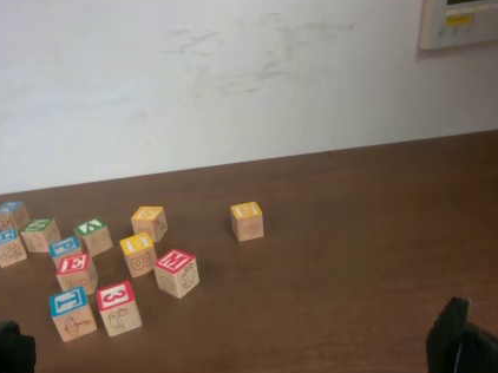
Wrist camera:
the block near (71, 313) measured width - 0.031 m
